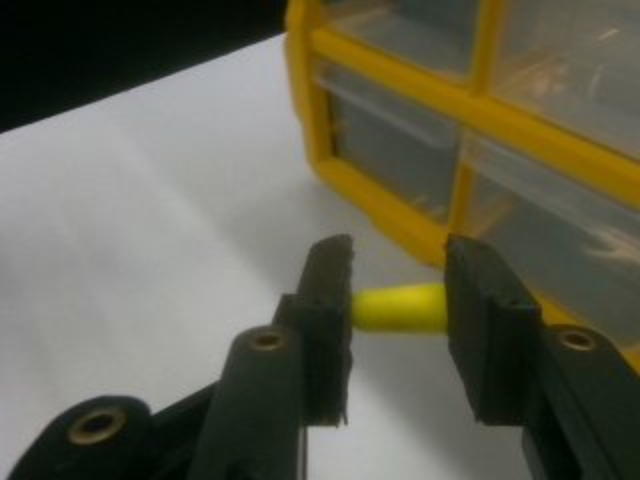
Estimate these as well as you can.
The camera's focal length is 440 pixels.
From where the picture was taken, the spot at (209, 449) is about 1.9 inches away.
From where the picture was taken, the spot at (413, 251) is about 11.1 inches away.
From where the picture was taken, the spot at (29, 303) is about 11.7 inches away.
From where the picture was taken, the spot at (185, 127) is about 16.8 inches away.
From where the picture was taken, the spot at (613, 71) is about 5.8 inches away.
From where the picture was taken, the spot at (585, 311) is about 8.3 inches away.
